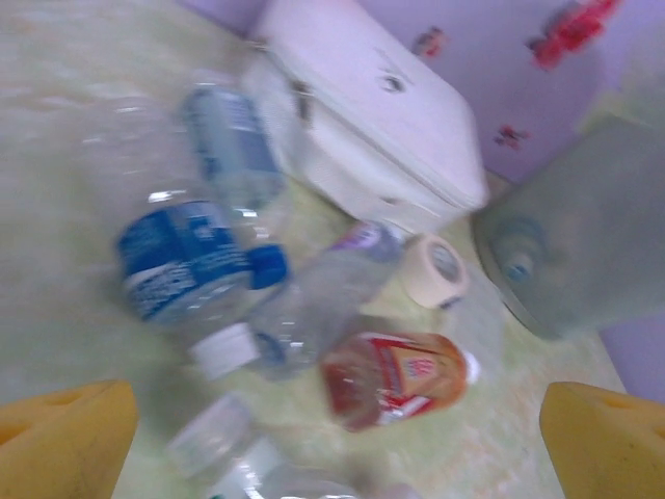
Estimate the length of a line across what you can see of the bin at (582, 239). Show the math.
Actual size ≈ 19.6 cm
Opposite edges: (546, 167), (652, 310)
Size in pixels = √((652 - 546)² + (310 - 167)²) = 178 px
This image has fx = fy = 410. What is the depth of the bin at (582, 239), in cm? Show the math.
Depth = focal length × actual size / size in pixels = 410 × 19.6 / 178 = 45.1 cm
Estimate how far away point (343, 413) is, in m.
0.27
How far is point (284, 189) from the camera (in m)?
0.28
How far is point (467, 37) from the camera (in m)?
0.54
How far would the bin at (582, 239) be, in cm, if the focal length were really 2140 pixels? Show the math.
Depth = focal length × actual size / size in pixels = 2140 × 19.6 / 178 = 235.6 cm
